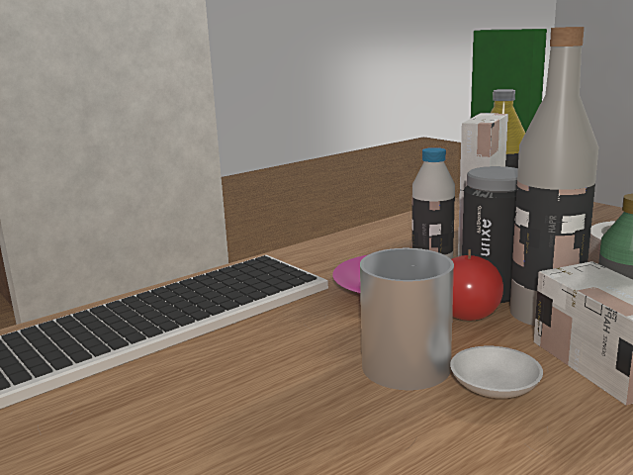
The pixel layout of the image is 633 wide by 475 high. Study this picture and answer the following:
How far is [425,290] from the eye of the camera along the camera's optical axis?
559mm

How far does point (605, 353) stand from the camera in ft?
1.855

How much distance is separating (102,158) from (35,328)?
1318 millimetres

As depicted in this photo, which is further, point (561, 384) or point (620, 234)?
point (620, 234)

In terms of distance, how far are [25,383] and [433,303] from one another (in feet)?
1.236

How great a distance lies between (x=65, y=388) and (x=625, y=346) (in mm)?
498

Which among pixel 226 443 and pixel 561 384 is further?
pixel 561 384

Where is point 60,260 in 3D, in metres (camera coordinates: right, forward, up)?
(-0.751, 1.929, -0.068)

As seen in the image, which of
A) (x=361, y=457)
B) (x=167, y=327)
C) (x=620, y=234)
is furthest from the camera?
(x=167, y=327)

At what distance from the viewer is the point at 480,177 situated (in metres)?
0.718

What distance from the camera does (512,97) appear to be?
0.926 m

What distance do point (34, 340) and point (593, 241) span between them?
0.661 meters

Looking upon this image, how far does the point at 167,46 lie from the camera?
1.981 m

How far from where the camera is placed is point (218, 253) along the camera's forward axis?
2.261 m

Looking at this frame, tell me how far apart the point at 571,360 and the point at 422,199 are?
0.306 m

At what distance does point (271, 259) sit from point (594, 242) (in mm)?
411

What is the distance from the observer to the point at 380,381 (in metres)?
0.597

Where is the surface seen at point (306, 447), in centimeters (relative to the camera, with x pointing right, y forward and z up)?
(-0.8, 51.6, -16.5)

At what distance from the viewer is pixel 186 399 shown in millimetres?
589

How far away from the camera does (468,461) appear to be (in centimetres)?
49.2

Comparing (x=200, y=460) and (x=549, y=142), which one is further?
(x=549, y=142)

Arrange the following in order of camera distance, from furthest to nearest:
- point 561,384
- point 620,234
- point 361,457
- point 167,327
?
point 167,327, point 620,234, point 561,384, point 361,457

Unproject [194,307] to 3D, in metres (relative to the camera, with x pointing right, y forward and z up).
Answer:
(-0.137, 0.738, -0.078)
